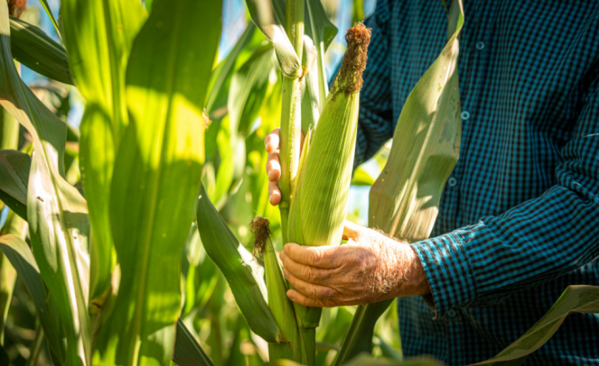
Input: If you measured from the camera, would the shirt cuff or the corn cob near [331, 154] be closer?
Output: the corn cob
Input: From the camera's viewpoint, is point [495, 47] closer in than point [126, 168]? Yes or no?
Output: no
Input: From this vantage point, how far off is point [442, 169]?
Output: approx. 58.1 cm
